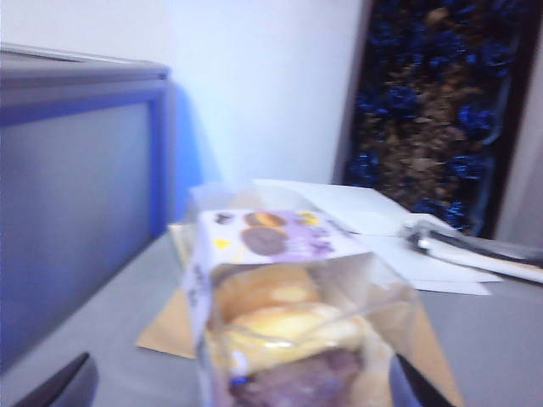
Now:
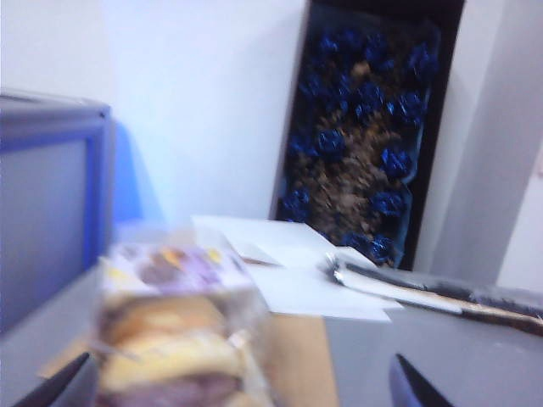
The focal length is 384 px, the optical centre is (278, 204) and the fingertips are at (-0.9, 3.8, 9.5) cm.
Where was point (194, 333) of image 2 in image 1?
[314, 306]
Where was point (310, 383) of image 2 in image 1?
[421, 362]
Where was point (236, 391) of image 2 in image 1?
[362, 371]
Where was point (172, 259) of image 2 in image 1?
[273, 224]
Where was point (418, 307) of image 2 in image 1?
[519, 280]
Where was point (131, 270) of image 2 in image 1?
[234, 238]
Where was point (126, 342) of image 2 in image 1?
[244, 318]
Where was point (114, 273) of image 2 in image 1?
[216, 241]
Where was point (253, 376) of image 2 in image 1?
[379, 354]
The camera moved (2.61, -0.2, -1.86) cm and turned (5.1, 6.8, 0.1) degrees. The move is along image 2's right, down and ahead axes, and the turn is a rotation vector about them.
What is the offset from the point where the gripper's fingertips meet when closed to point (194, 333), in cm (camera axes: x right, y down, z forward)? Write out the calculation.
In image 1: (314, 306)
Lens distortion: small
Without the rotation = (314, 306) rotated by (-5.1, -6.8, -0.1) degrees = (269, 343)
Parallax in x = 269 - 194 = 75 px
Pixels from centre = 269 - 278 = -9 px
Depth = (focal length * move right - pixels from centre * move ahead) / parallax = (384 * 2.61 - (-9) * (-1.86)) / 75 = (1002.24 - 16.74) / 75 = 985.5 / 75 = 13.1 cm
Right of the camera = (x - centre x) * depth / focal length = (194 - 278) * 13.1 / 384 = -2.9 cm
Down from the camera = (y - centre y) * depth / focal length = (333 - 204) * 13.1 / 384 = 4.4 cm
From the fingertips = (right, down, depth) - fingertips = (-2.9, 4.4, 13.1) - (-0.9, 3.8, 9.5) = (-2.0, 0.6, 3.6) cm
Would closing now pinch that exact spot? no
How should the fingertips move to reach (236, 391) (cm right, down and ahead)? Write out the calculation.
In image 1: (362, 371)
Lens distortion: small
Without the rotation = (362, 371) rotated by (-5.1, -6.8, -0.1) degrees = (318, 410)
Parallax in x = 318 - 236 = 82 px
Pixels from centre = 318 - 278 = 40 px
Depth = (focal length * move right - pixels from centre * move ahead) / parallax = (384 * 2.61 - 40 * (-1.86)) / 82 = (1002.24 - (-74.4)) / 82 = 1076.64 / 82 = 13.1 cm
Right of the camera = (x - centre x) * depth / focal length = (236 - 278) * 13.1 / 384 = -1.4 cm
Down from the camera = (y - centre y) * depth / focal length = (391 - 204) * 13.1 / 384 = 6.4 cm
From the fingertips = (right, down, depth) - fingertips = (-1.4, 6.4, 13.1) - (-0.9, 3.8, 9.5) = (-0.5, 2.6, 3.6) cm
Would closing now pinch that exact spot? no
